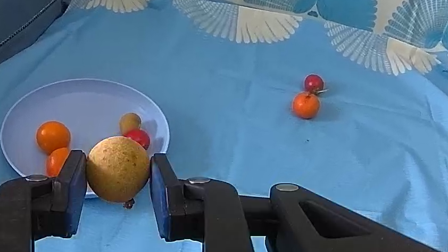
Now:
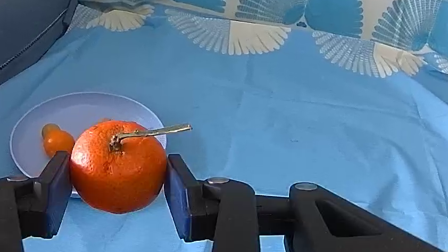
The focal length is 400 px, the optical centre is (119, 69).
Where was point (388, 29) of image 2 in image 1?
[402, 24]
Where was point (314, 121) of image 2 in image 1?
[326, 119]
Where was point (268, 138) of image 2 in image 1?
[278, 136]
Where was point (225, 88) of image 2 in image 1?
[232, 79]
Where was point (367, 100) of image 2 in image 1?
[380, 98]
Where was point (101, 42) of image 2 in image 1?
[102, 24]
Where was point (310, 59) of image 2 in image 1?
[322, 51]
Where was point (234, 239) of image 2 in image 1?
on the gripper
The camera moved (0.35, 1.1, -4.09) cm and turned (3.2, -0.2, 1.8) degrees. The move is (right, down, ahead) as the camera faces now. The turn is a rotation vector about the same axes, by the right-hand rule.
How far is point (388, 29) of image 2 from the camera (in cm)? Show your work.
Match in image 1: (402, 24)
Lens distortion: too large to triangulate
Depth by eye ≈ 68.2 cm
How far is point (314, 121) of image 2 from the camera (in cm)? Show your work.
Match in image 1: (326, 119)
Lens distortion: too large to triangulate
Depth by eye ≈ 53.2 cm
